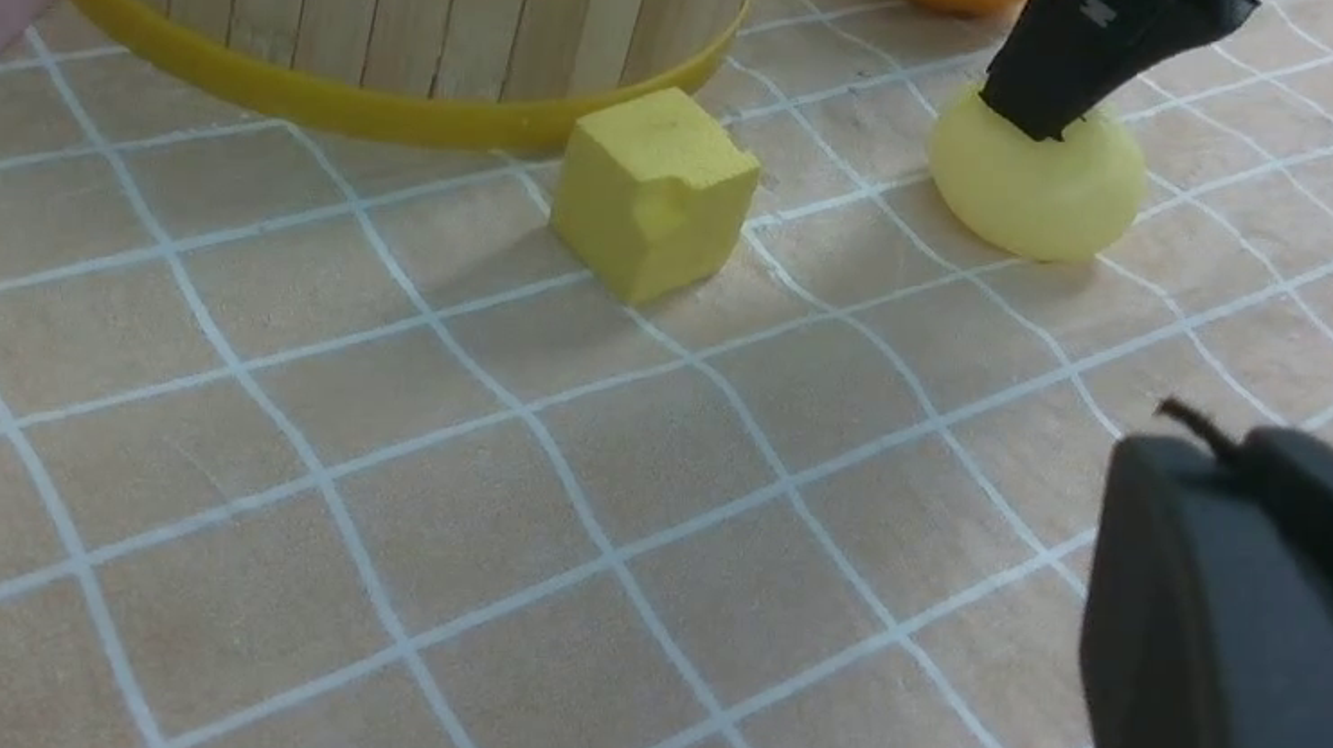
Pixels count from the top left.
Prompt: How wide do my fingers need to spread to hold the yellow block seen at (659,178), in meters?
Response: Just about 0.053 m.

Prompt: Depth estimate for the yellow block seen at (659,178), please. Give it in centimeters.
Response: Looks like 38.7 cm.

